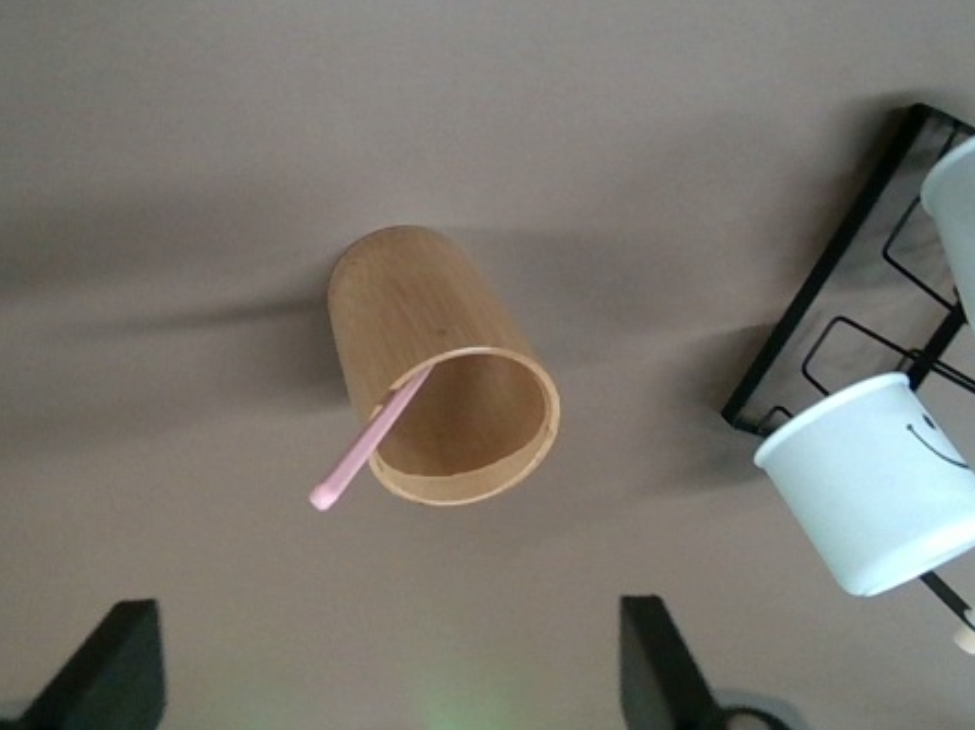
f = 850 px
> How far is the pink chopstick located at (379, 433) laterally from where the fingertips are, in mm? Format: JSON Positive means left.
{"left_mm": 12}
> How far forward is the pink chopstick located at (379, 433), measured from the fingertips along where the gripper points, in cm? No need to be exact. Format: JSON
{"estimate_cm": 13}
